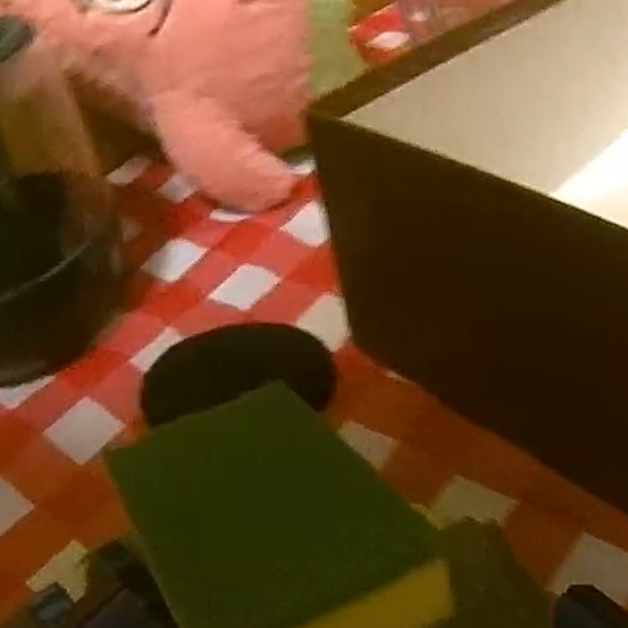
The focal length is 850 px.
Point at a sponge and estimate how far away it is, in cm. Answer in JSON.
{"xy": [287, 560], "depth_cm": 22.1}
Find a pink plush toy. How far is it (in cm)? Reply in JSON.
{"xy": [218, 22], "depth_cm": 40.5}
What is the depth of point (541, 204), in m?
0.229
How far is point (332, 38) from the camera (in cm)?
44.9
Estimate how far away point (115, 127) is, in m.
0.499
